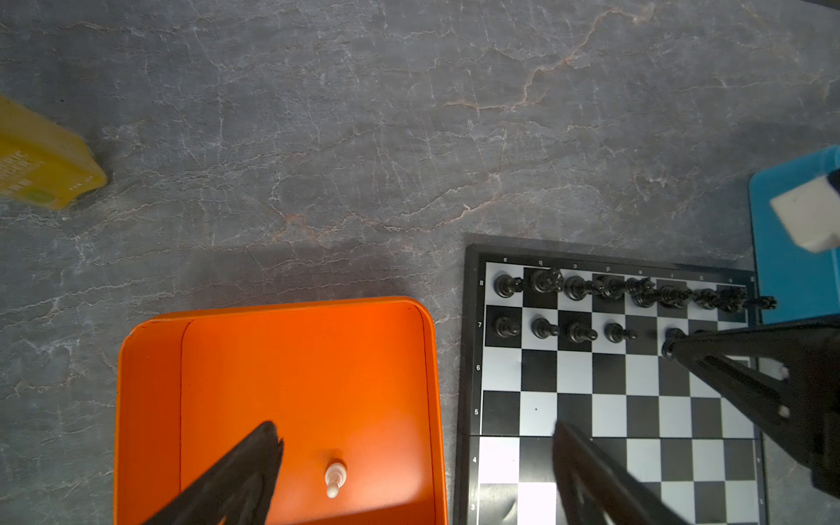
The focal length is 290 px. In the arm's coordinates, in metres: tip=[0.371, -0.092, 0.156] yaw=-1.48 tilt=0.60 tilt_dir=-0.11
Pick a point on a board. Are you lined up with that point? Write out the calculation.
Board: pixel (649, 412)
Where the gripper would land if it went straight down: (389, 358)
Offset right in the image ≈ 0.221 m
Offset up in the image ≈ -0.046 m
Image right, in the arm's axes = (cos(yaw), sin(yaw)) = (cos(-1.48), sin(-1.48)) = (0.091, -0.996)
Image up, in the arm's axes = (-sin(yaw), cos(yaw)) = (0.996, 0.091)
Move = offset right × image right + offset up × image up = 0.221 × (0.091, -0.996) + (-0.046) × (0.996, 0.091) = (-0.026, -0.224) m
Goal = tip + move = (0.371, -0.092) + (-0.026, -0.224) = (0.345, -0.316) m
Length of the move = √((-0.026)² + (-0.224)²) = 0.226 m
Lined up (within 0.02 m)? 0.226 ≥ 0.02, so no
